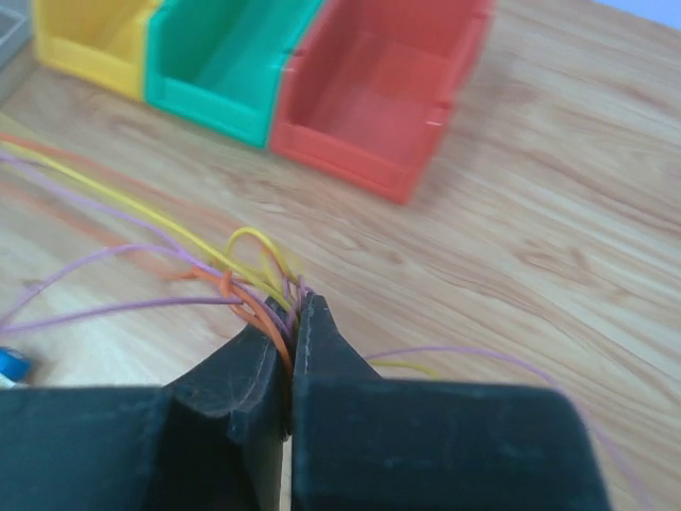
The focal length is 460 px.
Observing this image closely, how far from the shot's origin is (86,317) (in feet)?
1.134

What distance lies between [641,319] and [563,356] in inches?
2.61

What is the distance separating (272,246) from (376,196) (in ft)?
0.316

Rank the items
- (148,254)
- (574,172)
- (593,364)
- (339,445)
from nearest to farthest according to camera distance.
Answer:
1. (339,445)
2. (593,364)
3. (148,254)
4. (574,172)

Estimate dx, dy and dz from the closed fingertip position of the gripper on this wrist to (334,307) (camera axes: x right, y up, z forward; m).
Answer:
(0.011, -0.022, 0.203)

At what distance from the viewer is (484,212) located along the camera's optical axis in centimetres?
38.0

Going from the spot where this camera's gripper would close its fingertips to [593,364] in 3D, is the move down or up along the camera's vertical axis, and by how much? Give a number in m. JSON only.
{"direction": "down", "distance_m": 0.061}

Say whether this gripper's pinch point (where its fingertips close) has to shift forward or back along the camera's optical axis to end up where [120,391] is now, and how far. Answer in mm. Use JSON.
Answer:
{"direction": "back", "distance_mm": 115}

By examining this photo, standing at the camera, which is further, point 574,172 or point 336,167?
point 574,172

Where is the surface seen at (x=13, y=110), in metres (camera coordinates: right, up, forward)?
(-0.315, 0.140, 0.413)

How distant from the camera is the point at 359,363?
9.0cm

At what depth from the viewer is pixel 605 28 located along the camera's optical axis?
45.0 centimetres

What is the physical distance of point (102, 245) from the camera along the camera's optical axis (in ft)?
1.203

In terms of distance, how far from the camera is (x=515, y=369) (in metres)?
0.337

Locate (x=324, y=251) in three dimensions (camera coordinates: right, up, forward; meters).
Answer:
(-0.014, 0.003, 0.367)

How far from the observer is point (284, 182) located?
388 millimetres

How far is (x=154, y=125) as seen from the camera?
409 millimetres

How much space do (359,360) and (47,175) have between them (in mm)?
411

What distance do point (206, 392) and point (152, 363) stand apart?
0.965ft

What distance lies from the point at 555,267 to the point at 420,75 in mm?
208

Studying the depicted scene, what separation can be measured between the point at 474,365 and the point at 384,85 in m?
0.257

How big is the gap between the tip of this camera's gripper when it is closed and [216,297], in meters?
0.190

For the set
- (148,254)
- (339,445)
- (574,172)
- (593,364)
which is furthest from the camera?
(574,172)

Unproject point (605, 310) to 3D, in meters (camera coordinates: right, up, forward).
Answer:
(0.197, -0.041, 0.353)

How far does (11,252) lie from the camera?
0.364m

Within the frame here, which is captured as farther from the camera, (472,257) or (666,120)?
(666,120)
